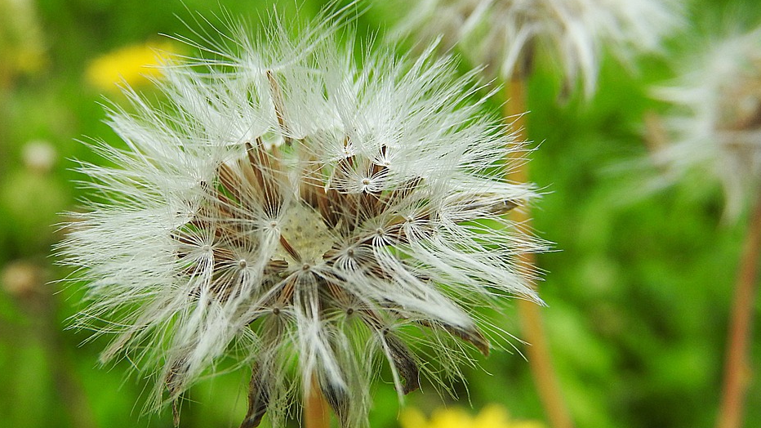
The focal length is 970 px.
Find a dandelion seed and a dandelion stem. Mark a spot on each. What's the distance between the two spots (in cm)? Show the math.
Dandelion seed: at (302, 224), depth ≈ 6.2 cm
Dandelion stem: at (539, 337), depth ≈ 8.1 cm
Difference in the image plane ≈ 2.2 cm
Depth difference = 8.1 − 6.2 = 1.9 cm
Distance = √(difference in the image plane² + depth difference²) = √(2.2² + 1.9²) = 2.9 cm
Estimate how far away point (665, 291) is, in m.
0.137
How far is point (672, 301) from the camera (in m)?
0.138
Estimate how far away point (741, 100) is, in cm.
9.1
